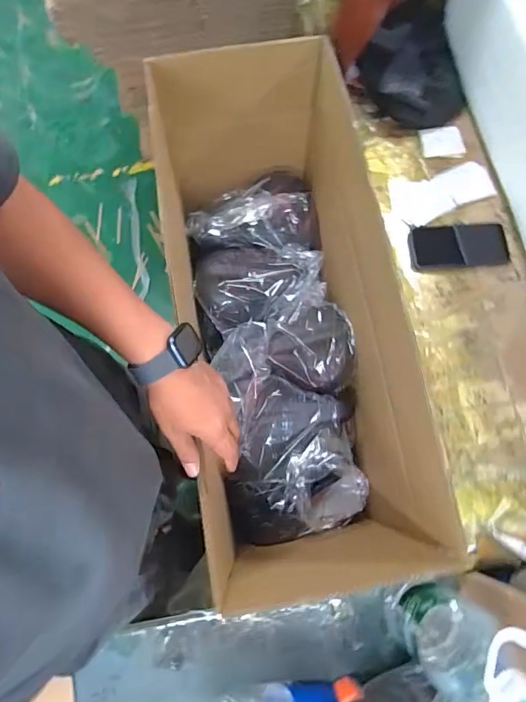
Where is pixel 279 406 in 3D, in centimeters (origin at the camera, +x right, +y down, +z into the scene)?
(3.1, 10.4, 82.8)

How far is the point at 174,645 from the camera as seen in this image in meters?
0.689

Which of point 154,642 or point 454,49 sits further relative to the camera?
point 454,49

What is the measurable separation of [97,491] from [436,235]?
0.685m

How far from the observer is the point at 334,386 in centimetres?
84.7

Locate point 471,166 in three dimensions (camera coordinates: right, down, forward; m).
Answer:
(0.367, -0.324, 0.787)

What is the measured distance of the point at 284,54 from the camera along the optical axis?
732 mm

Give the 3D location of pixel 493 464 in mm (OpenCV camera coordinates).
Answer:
(346, 171, 666)

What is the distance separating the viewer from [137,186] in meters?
1.673

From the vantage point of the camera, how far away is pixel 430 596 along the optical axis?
1.885ft

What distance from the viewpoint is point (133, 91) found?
107.8 centimetres

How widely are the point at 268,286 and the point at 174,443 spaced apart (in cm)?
49.9

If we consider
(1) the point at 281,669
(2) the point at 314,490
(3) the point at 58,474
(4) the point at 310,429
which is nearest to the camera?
(3) the point at 58,474

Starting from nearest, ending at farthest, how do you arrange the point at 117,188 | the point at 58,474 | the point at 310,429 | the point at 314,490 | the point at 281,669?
the point at 58,474, the point at 281,669, the point at 310,429, the point at 314,490, the point at 117,188

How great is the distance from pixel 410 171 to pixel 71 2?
28.76 inches

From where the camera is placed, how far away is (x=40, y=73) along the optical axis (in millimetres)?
1825

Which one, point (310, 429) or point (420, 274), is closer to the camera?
point (420, 274)

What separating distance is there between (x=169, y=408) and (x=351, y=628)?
468 millimetres

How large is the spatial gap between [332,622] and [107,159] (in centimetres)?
180.6

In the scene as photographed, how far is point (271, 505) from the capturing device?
840mm

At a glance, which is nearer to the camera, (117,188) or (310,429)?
(310,429)

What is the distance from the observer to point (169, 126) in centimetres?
86.7

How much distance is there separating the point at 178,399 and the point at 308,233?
60.6 centimetres
